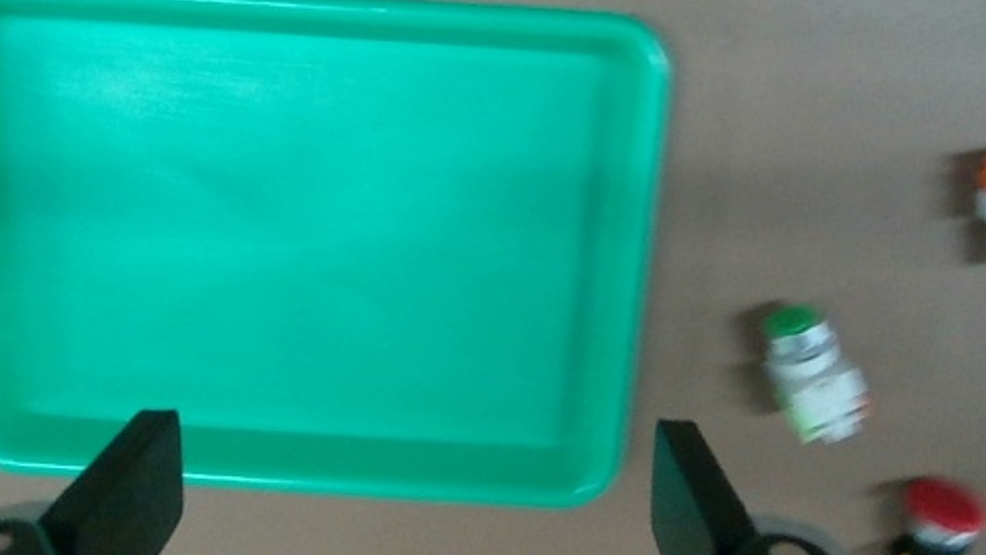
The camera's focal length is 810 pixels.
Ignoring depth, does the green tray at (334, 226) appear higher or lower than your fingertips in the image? Higher
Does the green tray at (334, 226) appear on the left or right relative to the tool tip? Left
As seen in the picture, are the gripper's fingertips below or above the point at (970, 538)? Above
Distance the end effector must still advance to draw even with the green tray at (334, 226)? Approx. 24.1 cm
